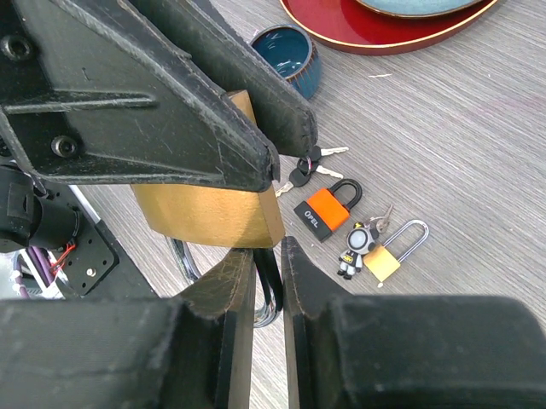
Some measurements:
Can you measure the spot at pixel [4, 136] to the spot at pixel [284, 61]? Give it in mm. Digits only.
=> 357
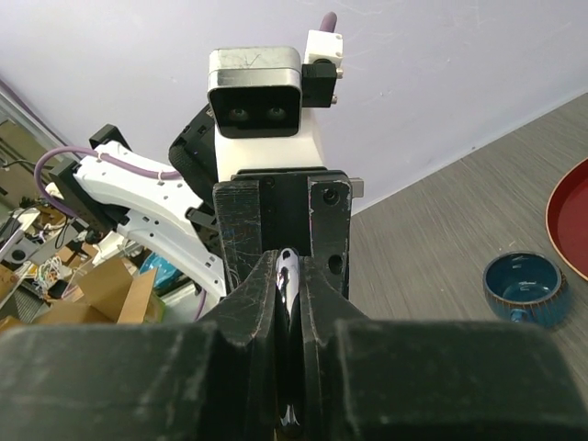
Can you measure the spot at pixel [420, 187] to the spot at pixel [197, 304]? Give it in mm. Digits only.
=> 570
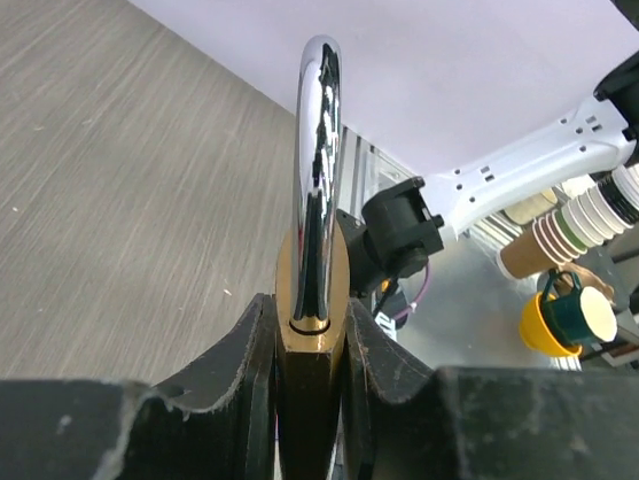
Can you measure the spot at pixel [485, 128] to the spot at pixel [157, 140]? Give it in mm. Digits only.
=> 524
